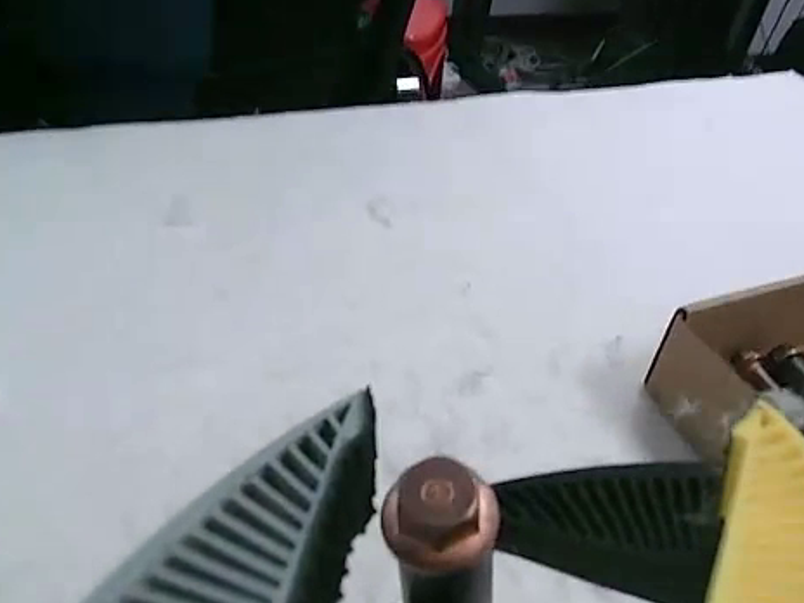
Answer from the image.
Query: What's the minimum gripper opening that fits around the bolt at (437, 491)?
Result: 1.4 cm.
